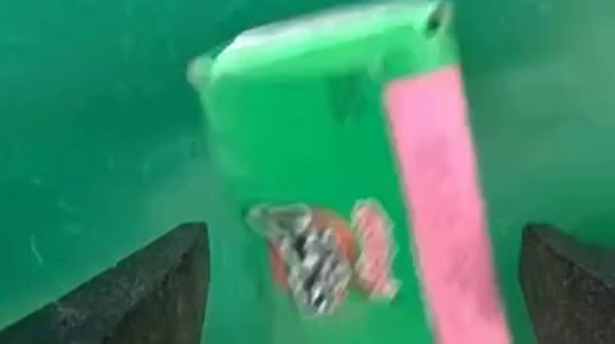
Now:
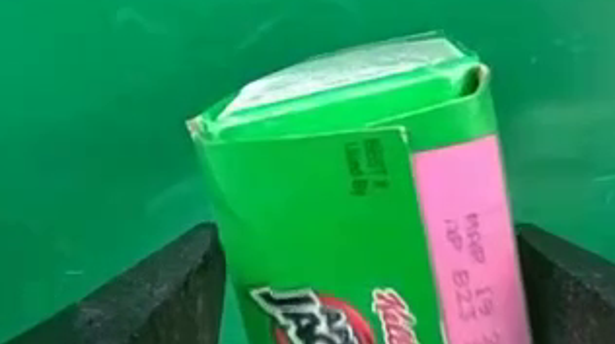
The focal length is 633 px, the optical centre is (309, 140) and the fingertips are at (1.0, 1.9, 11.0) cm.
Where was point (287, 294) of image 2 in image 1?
[282, 208]
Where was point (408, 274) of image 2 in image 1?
[383, 190]
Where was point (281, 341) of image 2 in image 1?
[277, 254]
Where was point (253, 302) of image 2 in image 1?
[249, 228]
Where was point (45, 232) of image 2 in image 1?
[45, 188]
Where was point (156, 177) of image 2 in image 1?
[151, 136]
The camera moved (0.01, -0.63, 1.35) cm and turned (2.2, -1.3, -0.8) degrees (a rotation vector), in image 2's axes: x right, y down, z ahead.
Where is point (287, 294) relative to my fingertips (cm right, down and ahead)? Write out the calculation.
In image 1: (282, 208)
Lens distortion: small
Without the rotation = (282, 208) rotated by (-2.2, 1.3, 0.8) degrees = (295, 232)
Shift in y = 232 − 294 = -62 px
Pixels from centre = 232 − 140 = 92 px
Depth = (focal length × move down − pixels from centre × move ahead) ÷ shift = (633 × (-0.63) − 92 × 1.35) ÷ (-62) = (-398.79 − 124.2) ÷ (-62) = -522.99 ÷ (-62) = 8.4 cm
Right of the camera = (x − centre x) × depth ÷ focal length = (287 − 309) × 8.4 ÷ 633 = -0.3 cm
Down from the camera = (y − centre y) × depth ÷ focal length = (294 − 140) × 8.4 ÷ 633 = 2.0 cm
From the fingertips = (right, down, depth) − fingertips = (-0.3, 2.0, 8.4) − (1.0, 1.9, 11.0) = (-1.3, 0.1, -2.6) cm
Between the fingers? yes
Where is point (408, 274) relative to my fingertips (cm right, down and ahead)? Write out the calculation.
In image 1: (383, 190)
Lens distortion: small
Without the rotation = (383, 190) rotated by (-2.2, 1.3, 0.8) degrees = (397, 216)
Shift in y = 216 − 274 = -58 px
Pixels from centre = 216 − 140 = 76 px
Depth = (focal length × move down − pixels from centre × move ahead) ÷ shift = (633 × (-0.63) − 76 × 1.35) ÷ (-58) = (-398.79 − 102.6) ÷ (-58) = -501.39 ÷ (-58) = 8.6 cm
Right of the camera = (x − centre x) × depth ÷ focal length = (408 − 309) × 8.6 ÷ 633 = 1.3 cm
Down from the camera = (y − centre y) × depth ÷ focal length = (274 − 140) × 8.6 ÷ 633 = 1.8 cm
From the fingertips = (right, down, depth) − fingertips = (1.3, 1.8, 8.6) − (1.0, 1.9, 11.0) = (0.3, -0.1, -2.4) cm
Between the fingers? yes
